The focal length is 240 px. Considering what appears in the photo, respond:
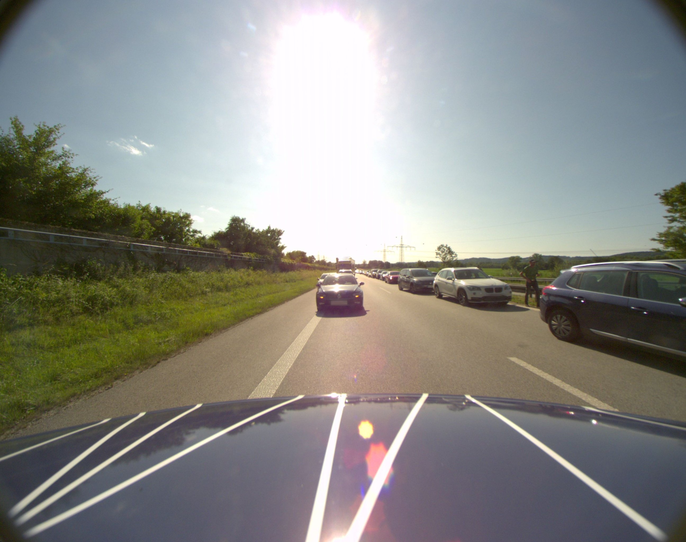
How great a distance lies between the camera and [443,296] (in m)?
11.4

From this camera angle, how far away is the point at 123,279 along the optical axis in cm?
903

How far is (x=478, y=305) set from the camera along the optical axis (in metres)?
8.96

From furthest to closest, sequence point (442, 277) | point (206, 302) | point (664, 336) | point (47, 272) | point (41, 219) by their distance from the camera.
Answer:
point (442, 277) > point (206, 302) > point (41, 219) > point (47, 272) > point (664, 336)

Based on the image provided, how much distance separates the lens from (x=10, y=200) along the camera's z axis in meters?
6.94

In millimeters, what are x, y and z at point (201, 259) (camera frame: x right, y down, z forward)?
(-8499, -832, 14325)

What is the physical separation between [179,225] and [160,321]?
8.76 meters

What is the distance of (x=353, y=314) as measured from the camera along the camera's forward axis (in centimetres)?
914

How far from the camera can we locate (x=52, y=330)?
18.8 ft

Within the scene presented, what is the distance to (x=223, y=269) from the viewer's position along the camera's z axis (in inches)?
636

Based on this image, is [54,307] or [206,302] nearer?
[54,307]

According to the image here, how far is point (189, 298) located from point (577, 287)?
1295cm

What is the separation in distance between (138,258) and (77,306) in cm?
399

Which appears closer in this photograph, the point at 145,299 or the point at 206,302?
the point at 145,299

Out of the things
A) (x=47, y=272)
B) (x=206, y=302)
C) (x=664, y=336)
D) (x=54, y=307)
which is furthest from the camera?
(x=206, y=302)

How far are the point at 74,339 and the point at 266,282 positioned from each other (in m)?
15.0

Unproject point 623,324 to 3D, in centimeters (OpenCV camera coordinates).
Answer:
(430, 79, 371)

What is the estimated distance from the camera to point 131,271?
373 inches

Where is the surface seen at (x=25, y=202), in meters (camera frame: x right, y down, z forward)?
(-9.19, -2.05, 6.95)

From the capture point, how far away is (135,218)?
10.6m

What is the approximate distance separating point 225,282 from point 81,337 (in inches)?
346

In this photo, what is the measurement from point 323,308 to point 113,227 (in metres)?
9.32

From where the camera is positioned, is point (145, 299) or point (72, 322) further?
point (145, 299)
